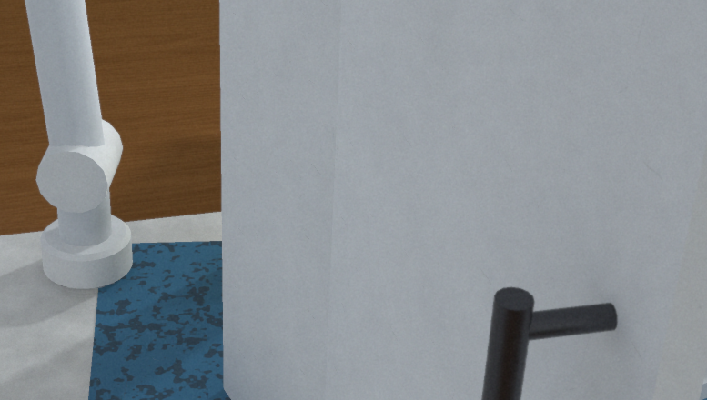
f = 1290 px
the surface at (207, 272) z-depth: 109.1 centimetres.
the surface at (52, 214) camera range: 246.7 centimetres.
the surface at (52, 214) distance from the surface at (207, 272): 144.8 centimetres.
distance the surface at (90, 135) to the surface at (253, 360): 24.1 centimetres.
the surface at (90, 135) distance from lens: 100.8 centimetres.
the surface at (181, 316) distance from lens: 103.6 centimetres.
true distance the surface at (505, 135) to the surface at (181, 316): 64.3 centimetres.
